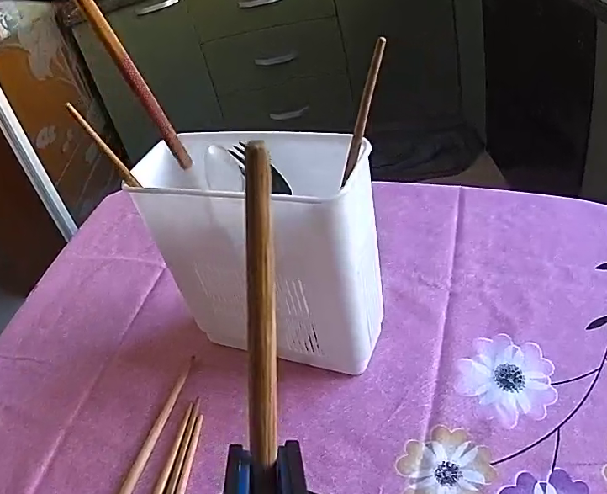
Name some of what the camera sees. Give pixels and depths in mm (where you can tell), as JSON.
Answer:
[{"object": "fork", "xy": [239, 154]}, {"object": "white slotted plastic utensil holder", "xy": [286, 259]}, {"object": "pink flowered tablecloth", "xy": [469, 288], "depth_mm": 402}, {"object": "thin brown chopstick", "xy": [363, 112], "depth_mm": 277}]

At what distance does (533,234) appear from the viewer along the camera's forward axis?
43.7 cm

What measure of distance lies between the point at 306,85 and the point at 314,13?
28.0cm

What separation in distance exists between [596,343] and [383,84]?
1.624 metres

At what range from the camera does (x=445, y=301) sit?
39.7 cm

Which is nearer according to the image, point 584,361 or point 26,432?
point 584,361

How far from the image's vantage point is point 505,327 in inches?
14.43

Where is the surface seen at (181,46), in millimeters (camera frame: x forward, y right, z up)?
(1667, -400, 704)

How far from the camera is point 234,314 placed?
360 mm

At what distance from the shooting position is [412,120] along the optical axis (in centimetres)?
193.5

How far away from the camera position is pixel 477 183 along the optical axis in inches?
66.45

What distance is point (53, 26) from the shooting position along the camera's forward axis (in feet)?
4.903

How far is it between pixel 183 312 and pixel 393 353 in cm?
18.5

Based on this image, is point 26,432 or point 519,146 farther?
point 519,146

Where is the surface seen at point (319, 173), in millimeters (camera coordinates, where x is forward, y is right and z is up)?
(312, 10, 44)

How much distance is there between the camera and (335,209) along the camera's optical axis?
0.257 m

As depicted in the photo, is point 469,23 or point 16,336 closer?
point 16,336

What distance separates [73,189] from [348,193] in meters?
1.453
